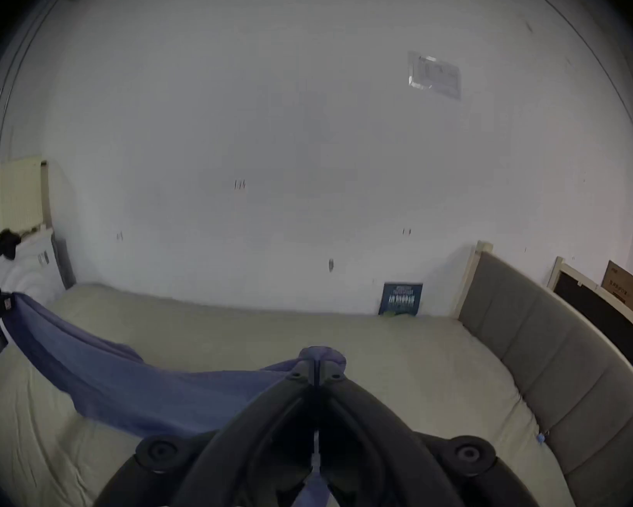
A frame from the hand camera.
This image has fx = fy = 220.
As seen in the photo, which lies farther from the camera: the spot at <246, 222> or the spot at <442, 313>?
the spot at <442, 313>
Tell me how far it is between the spot at <197, 322> and the spot at <272, 141>.
approximately 66.7 cm
Compute the norm of the vector from the spot at <442, 313> to the spot at <418, 307>.
approximately 14.7 cm
Distance from the spot at <198, 286> to the spot at <246, 222>?
approximately 34.9 cm
depth from camera for the spot at <198, 286>
approximately 81.8 cm
Of the spot at <197, 322> and the spot at <418, 307>, which one is farther from the camera?
the spot at <418, 307>
For this image, determine the depth of the spot at <272, 141>.
approximately 65.9 cm
What's the range from the camera to the spot at <282, 201>?
approximately 72.5 cm
